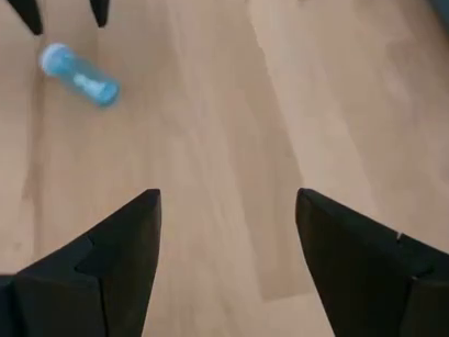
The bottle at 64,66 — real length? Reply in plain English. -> Looks like 6.8 cm.
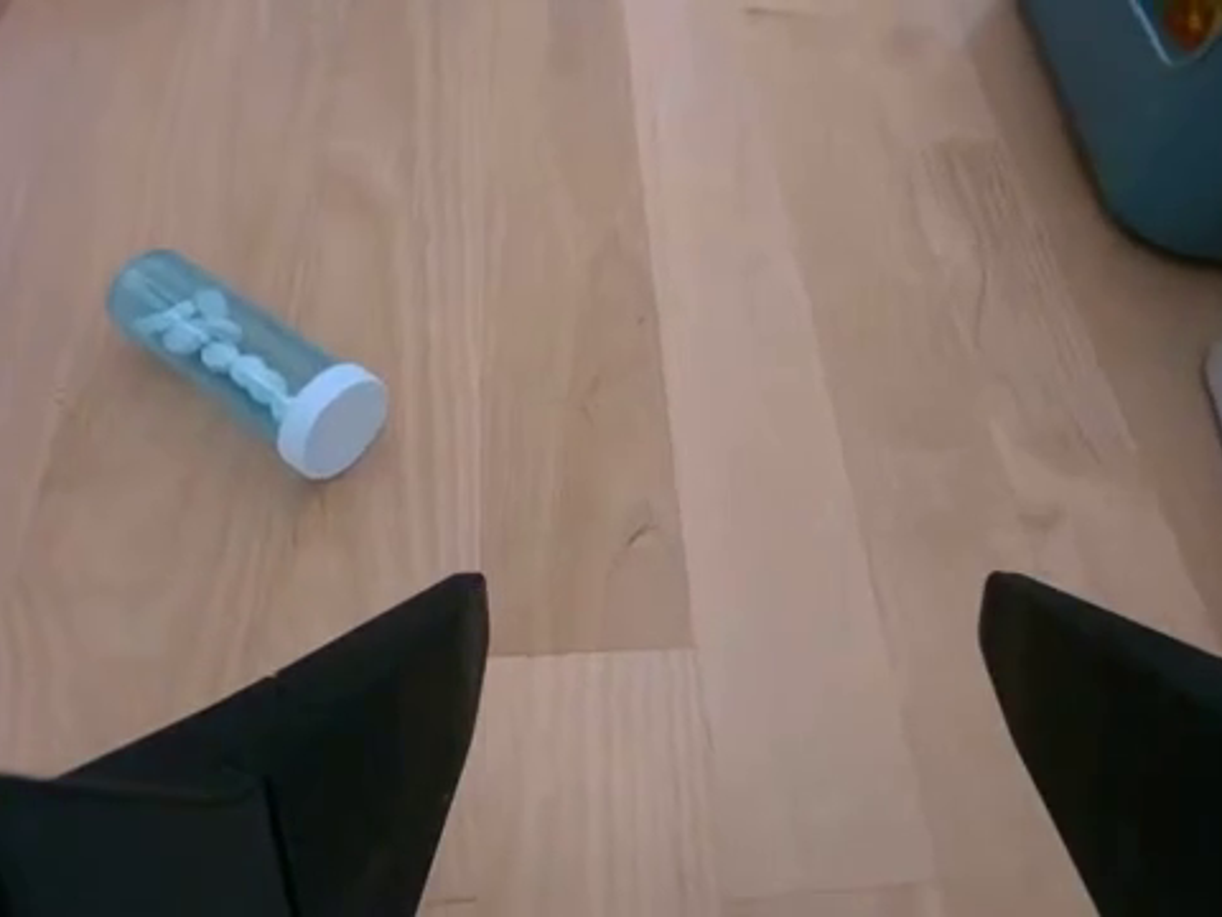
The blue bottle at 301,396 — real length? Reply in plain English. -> Looks like 6.6 cm.
